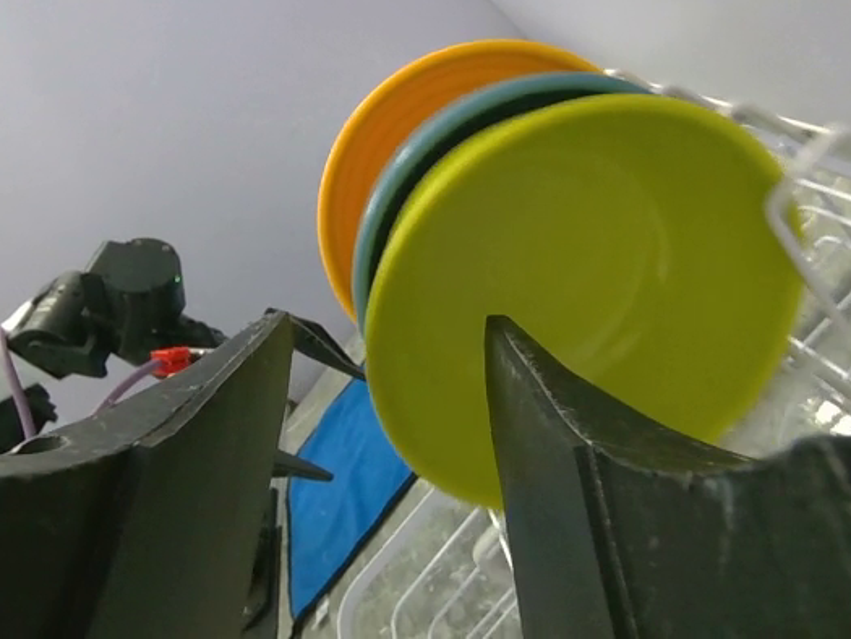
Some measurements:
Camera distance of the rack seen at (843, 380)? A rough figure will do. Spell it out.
thirty-five centimetres

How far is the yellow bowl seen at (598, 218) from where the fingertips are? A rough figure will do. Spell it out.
eight centimetres

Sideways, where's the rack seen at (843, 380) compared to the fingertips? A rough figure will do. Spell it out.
twenty-four centimetres to the right

